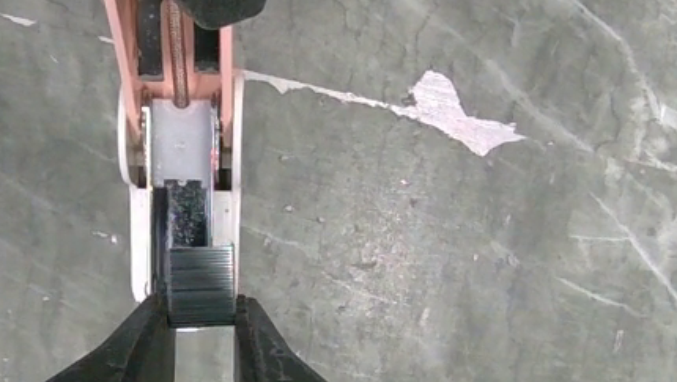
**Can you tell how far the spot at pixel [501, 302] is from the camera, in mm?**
Approx. 203 mm.

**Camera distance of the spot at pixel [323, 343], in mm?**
Approx. 191 mm.

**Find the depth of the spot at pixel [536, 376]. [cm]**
Approx. 20.9 cm.

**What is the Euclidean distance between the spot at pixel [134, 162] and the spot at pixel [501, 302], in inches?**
Approx. 4.4 in.

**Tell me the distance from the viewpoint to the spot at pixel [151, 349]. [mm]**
Approx. 107 mm.

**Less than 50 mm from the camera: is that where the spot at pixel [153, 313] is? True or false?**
False.

